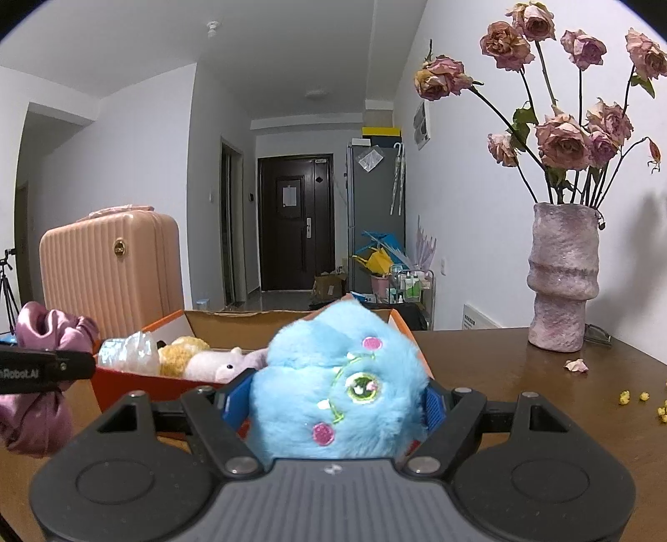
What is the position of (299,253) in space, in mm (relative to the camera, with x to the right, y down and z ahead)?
(-539, -727, 4735)

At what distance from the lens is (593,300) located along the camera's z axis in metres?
0.520

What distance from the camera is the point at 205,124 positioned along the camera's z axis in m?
2.603

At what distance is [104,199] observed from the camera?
240.0cm

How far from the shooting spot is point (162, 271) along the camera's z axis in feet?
1.555

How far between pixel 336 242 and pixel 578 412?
14.955 feet

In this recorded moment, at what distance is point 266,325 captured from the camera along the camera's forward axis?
44.5 cm

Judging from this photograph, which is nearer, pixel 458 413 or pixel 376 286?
pixel 458 413

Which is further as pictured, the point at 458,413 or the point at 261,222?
the point at 261,222

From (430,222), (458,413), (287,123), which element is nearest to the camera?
(458,413)

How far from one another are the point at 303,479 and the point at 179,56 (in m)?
3.293

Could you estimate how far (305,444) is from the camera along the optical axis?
98 mm

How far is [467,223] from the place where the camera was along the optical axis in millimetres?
1354

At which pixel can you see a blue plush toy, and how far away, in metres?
[338, 387], 0.108 metres

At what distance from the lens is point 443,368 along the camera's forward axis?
0.396m

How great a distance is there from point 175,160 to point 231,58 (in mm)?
1164

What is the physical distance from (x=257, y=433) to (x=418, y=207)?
96.36 inches

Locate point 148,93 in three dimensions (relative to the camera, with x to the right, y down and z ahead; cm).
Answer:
(-187.3, -208.9, 216.7)
